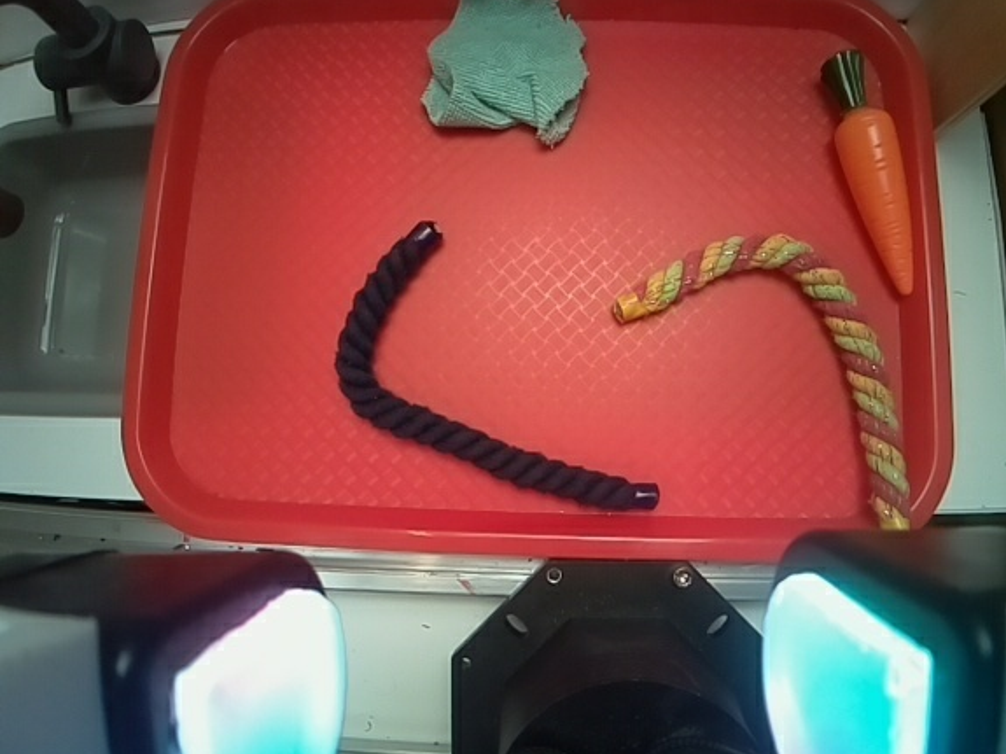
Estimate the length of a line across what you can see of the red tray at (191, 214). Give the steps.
Real size ≈ 41.4 cm
Edges: (139, 259), (942, 272)
Apparent size = √((942 − 139)² + (272 − 259)²) = 803 px
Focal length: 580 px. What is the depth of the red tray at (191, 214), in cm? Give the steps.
Distance from the camera = focal length × real size ÷ apparent size = 580 × 41.4 ÷ 803 = 29.9 cm
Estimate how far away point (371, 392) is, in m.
0.290
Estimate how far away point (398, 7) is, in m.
0.316
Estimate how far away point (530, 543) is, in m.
0.272
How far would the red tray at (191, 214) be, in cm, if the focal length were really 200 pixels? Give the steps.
Distance from the camera = focal length × real size ÷ apparent size = 200 × 41.4 ÷ 803 = 10.3 cm
